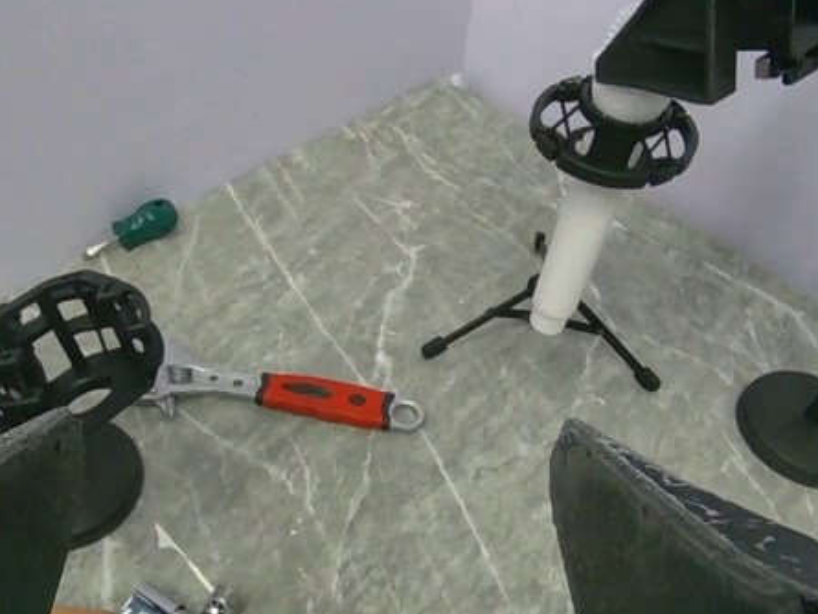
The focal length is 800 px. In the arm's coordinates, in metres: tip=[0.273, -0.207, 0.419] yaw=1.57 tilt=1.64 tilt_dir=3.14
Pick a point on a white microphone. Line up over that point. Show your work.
White microphone: pixel (624, 103)
Where the gripper would land: below the picture
Gap right in the picture ~ 0.158 m
Gap up in the picture ~ 0.295 m
Picture right, in the arm's axes = (cos(yaw), sin(yaw)) = (cos(1.57), sin(1.57)) = (0.001, 1.000)
Picture up, in the arm's axes = (-sin(yaw), cos(yaw)) = (-1.000, 0.001)
Move = gap right * picture right + gap up * picture up = 0.158 * (0.001, 1.000) + 0.295 * (-1.000, 0.001) = (-0.295, 0.158) m
Goal = tip + move = (0.273, -0.207) + (-0.295, 0.158) = (-0.022, -0.049) m
Length of the move = sqrt((-0.295)**2 + 0.158**2) = 0.335 m
Lined up before moving (within 0.02 m)? 0.335 >= 0.02, so no
